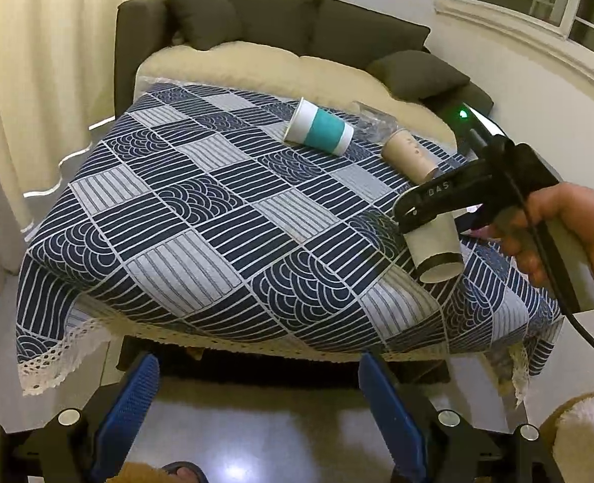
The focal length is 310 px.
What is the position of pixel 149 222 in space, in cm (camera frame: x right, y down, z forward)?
(-14.1, -2.1, 27.5)

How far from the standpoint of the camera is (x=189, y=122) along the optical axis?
44.7cm

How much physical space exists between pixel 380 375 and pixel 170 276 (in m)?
0.20

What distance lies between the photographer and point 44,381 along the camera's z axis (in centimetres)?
21.7

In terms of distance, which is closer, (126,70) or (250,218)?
(250,218)

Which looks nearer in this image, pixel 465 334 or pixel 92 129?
pixel 465 334

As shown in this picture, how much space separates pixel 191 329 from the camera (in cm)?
28.8

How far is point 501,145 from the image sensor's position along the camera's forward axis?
20.6 centimetres

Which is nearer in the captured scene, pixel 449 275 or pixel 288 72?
pixel 449 275

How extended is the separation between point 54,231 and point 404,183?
49.4cm

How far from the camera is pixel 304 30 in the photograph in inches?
46.84

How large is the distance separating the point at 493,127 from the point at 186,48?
1005 mm

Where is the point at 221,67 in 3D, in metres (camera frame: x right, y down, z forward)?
(-0.214, -0.547, 0.833)

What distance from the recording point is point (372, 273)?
0.31 m

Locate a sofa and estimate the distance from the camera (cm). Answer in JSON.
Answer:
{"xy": [300, 43], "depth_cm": 122.0}

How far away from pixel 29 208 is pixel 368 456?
46.53 inches

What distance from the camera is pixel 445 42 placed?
3.881 ft

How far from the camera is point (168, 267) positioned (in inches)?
9.83
